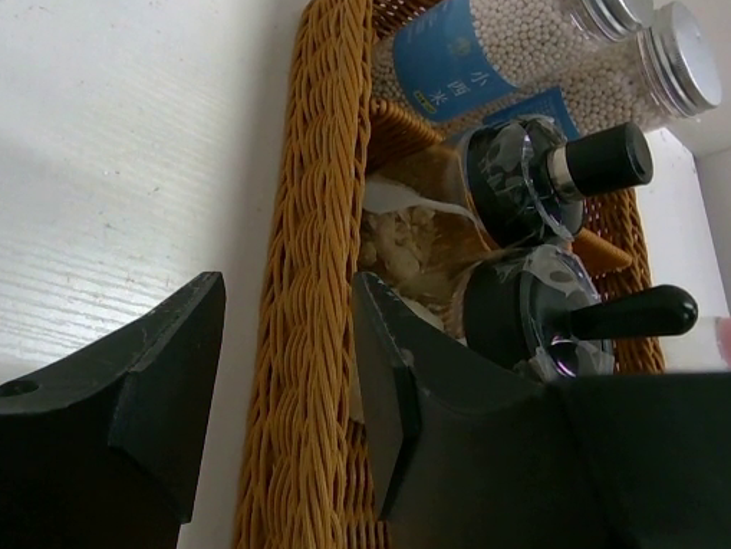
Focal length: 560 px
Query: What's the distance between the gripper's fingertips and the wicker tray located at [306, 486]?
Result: 88 mm
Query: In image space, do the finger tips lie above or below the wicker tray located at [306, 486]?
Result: above
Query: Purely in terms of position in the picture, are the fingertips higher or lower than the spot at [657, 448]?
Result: higher
